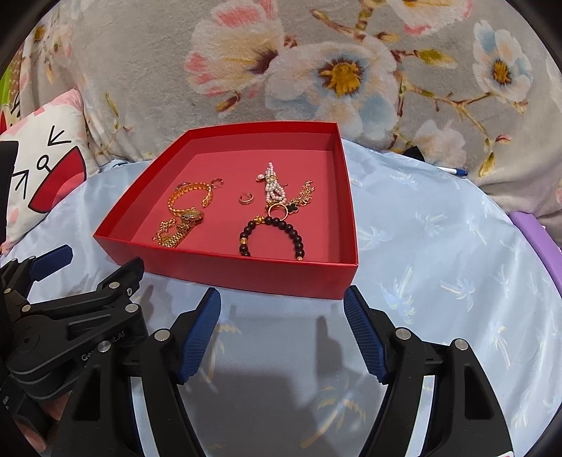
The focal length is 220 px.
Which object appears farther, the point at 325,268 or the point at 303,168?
the point at 303,168

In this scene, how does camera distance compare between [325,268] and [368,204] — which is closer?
[325,268]

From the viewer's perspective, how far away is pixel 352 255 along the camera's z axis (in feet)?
0.450

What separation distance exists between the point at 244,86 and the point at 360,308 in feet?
1.189

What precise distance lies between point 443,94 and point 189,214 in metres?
0.421

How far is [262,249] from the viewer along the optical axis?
198mm

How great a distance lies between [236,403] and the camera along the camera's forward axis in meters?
0.104

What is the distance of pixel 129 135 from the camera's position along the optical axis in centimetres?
37.3

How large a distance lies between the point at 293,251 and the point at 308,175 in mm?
121

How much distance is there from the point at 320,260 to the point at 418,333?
10.6 centimetres

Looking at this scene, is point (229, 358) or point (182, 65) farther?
point (182, 65)

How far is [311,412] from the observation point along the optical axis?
100mm

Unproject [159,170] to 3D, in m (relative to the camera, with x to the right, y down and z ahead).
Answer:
(-0.170, -0.091, 0.258)

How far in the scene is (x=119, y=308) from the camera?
8.0 cm

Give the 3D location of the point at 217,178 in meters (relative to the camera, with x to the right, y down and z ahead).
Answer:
(-0.090, -0.080, 0.283)

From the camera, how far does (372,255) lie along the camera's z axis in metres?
0.192

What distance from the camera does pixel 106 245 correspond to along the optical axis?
0.160m

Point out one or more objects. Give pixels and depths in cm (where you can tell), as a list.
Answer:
- shallow red box (225, 271): 14.9 cm
- dark bead bracelet (274, 234)
- pen (453, 171): 31.4 cm
- pearl bracelet (274, 185)
